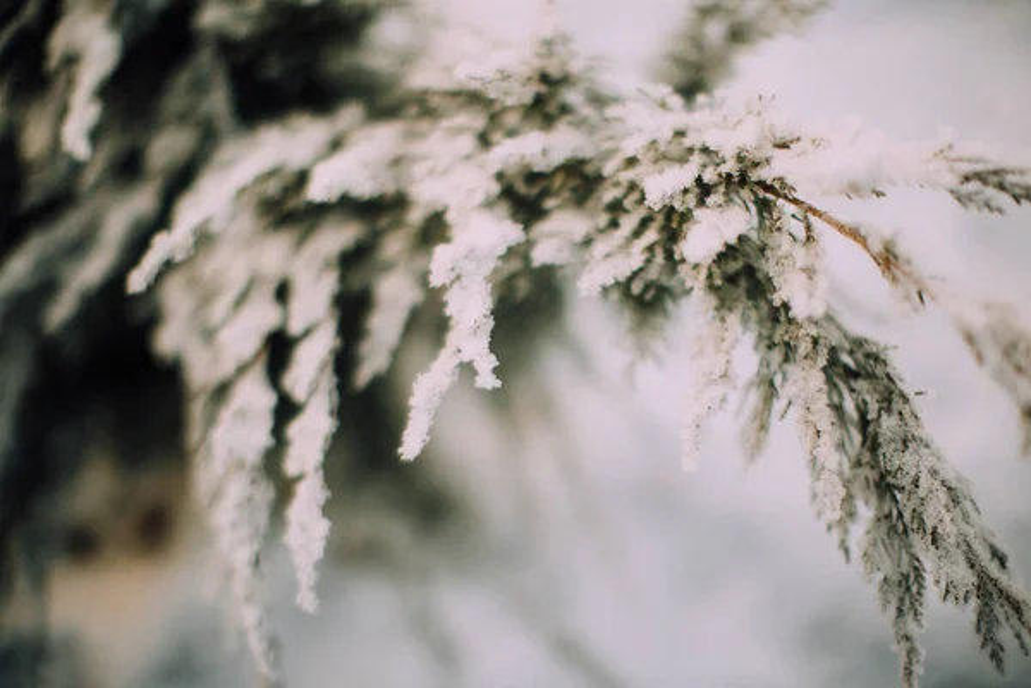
- what is distance of the thin brown twig at [858, 239] to the camera
(a) 15.5 centimeters
(b) 28.1 centimeters
- a
- Not the length, the width: how wide is the thin brown twig at [858, 239]?
- 0.3 centimeters
